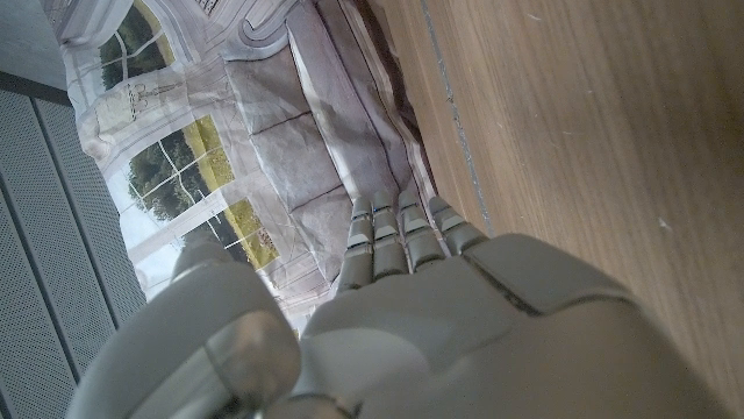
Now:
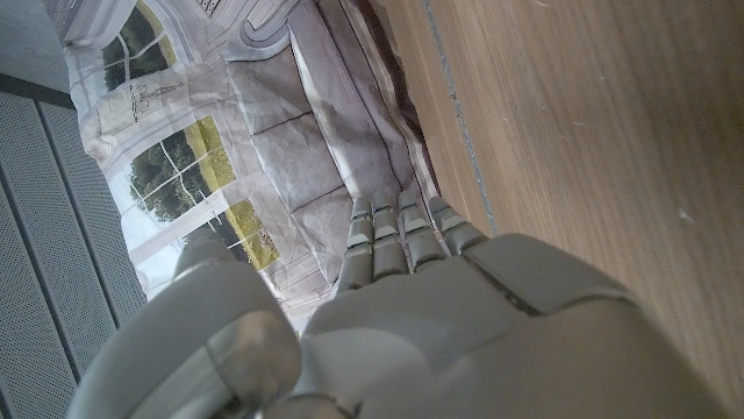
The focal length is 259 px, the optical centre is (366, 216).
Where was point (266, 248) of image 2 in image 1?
[265, 247]
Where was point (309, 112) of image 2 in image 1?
[308, 112]
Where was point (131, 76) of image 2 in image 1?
[129, 74]
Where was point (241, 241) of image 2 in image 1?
[240, 240]
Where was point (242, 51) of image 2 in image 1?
[241, 51]
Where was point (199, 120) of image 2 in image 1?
[198, 120]
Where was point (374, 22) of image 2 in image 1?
[373, 23]
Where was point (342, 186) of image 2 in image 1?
[340, 186]
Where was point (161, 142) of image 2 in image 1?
[159, 141]
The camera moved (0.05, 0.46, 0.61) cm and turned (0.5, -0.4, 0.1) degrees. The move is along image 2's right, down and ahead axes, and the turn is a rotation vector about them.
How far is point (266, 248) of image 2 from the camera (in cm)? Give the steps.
In image 1: (265, 247)
Lens distortion: small
Without the rotation = (265, 247) rotated by (-0.5, 0.4, -0.1) degrees = (267, 249)
Shift in x = 267 - 266 = 1 px, too small to triangulate
Estimated depth ≈ 60.5 cm
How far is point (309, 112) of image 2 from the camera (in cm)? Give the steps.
In image 1: (308, 112)
Lens distortion: small, but non-square pixels can throw off triangulation
Estimated depth ≈ 60.2 cm
